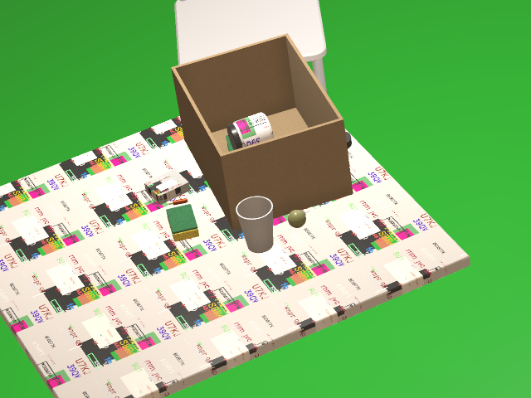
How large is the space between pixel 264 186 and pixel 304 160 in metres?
0.111

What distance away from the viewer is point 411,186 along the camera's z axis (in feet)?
22.142

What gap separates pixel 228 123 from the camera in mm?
5534

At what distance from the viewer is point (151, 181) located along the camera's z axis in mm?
5368

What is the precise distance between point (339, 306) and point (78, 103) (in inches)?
99.87

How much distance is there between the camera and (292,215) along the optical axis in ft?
16.985

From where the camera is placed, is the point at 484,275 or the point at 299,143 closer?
the point at 299,143

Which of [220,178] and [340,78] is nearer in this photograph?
[220,178]

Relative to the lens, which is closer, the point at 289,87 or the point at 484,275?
the point at 289,87

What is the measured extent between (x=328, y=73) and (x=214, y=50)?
732 millimetres

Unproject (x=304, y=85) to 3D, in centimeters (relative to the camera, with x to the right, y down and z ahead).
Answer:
(9.5, -27.4, 539.7)

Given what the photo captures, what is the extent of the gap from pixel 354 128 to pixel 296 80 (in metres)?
1.563

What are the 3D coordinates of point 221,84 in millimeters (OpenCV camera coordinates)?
(-107, -281, 5461)

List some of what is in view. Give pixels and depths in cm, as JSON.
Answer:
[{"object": "ball", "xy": [296, 218], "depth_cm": 517.2}, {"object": "sponge", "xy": [182, 222], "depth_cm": 522.1}]

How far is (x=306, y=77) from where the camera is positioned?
5.351 meters

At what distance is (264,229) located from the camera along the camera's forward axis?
5097 mm

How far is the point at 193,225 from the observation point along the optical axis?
17.080 feet

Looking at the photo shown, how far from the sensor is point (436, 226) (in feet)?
16.867
